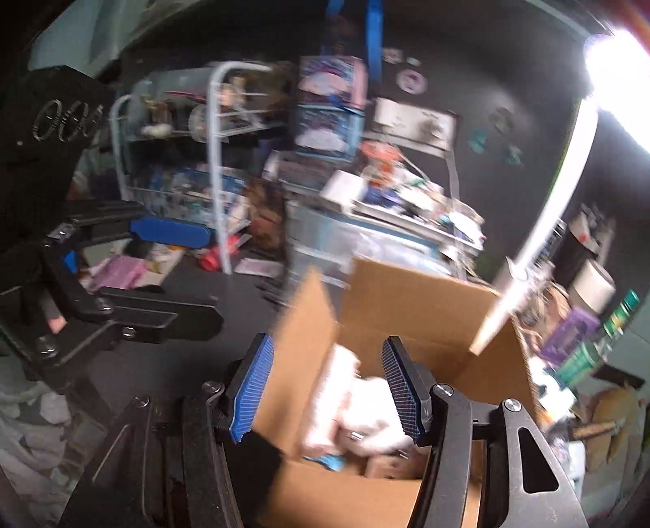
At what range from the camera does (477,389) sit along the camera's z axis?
0.18m

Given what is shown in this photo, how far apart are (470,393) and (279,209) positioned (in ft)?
1.31

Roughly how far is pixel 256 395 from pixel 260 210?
1.338 feet

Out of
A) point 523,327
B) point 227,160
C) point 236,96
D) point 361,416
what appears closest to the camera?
point 361,416

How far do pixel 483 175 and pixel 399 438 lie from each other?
47.0 cm

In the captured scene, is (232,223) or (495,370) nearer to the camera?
(495,370)

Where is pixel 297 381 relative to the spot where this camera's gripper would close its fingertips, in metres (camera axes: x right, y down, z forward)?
(-0.019, 0.036, 0.033)

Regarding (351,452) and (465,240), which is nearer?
(351,452)

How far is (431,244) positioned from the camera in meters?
0.34

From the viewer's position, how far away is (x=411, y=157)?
0.44 metres

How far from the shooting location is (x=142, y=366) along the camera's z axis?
0.891 ft

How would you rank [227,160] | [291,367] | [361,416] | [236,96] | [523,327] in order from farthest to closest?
1. [227,160]
2. [523,327]
3. [236,96]
4. [361,416]
5. [291,367]

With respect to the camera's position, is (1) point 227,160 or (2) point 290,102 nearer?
(2) point 290,102

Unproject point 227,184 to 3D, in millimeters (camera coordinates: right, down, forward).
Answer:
(-175, -168, 412)

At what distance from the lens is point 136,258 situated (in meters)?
0.39

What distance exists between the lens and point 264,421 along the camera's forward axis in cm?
11.9

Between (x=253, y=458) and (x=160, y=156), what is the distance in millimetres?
615

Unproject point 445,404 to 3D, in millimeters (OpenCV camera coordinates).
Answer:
(38, 40, 63)

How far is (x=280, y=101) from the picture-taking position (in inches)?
15.52

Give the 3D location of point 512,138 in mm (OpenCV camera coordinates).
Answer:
(358, -262, 319)

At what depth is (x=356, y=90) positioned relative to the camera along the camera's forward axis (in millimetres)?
306

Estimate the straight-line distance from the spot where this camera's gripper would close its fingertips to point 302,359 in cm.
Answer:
4.8

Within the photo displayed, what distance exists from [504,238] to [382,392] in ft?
1.45

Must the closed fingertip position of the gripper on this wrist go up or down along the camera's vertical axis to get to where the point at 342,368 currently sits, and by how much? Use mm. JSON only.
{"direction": "down", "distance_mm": 51}

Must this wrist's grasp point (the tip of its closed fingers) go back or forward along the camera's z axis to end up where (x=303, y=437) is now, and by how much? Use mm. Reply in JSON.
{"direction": "forward", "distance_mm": 41}

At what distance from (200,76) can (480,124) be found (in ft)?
1.60

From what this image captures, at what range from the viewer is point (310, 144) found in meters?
0.35
